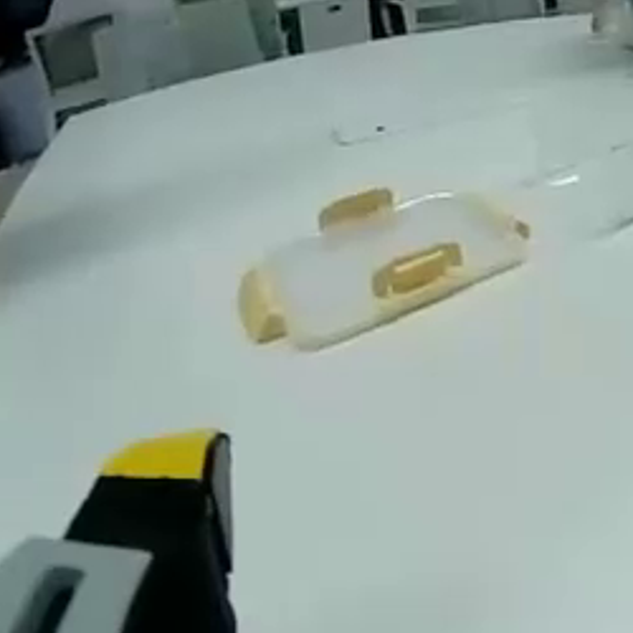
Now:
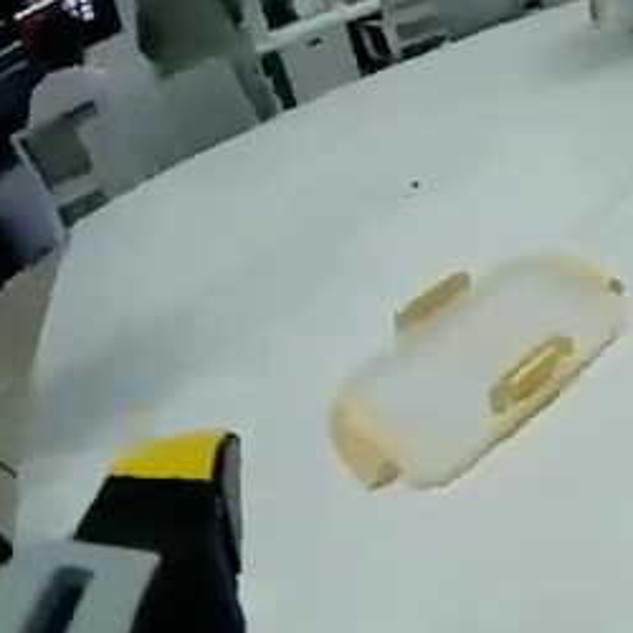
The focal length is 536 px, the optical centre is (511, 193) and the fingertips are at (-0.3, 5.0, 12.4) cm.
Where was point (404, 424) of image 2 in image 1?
[303, 298]
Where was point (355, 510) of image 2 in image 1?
[240, 357]
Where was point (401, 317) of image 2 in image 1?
[325, 214]
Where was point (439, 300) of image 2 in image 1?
[363, 207]
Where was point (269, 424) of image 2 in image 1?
[187, 283]
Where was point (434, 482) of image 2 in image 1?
[314, 345]
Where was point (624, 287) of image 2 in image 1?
[529, 231]
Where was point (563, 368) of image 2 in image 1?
[453, 277]
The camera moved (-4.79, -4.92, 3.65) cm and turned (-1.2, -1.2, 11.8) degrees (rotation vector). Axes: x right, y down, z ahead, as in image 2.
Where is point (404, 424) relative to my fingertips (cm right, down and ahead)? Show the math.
In image 1: (303, 298)
Lens distortion: too large to triangulate
Depth by eye: about 29.3 cm
Right of the camera: about -6.3 cm
Down from the camera: about 13.7 cm
From the fingertips = (right, down, depth) - fingertips = (-6.3, 13.7, 29.3) - (-0.3, 5.0, 12.4) = (-6.0, 8.7, 16.9) cm
Between the fingers? no
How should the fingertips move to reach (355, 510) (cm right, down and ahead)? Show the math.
In image 1: (240, 357)
Lens distortion: too large to triangulate
Depth by eye: about 24.3 cm
Right of the camera: about -8.4 cm
Down from the camera: about 17.0 cm
From the fingertips = (right, down, depth) - fingertips = (-8.4, 17.0, 24.3) - (-0.3, 5.0, 12.4) = (-8.1, 12.0, 11.9) cm
Between the fingers? no
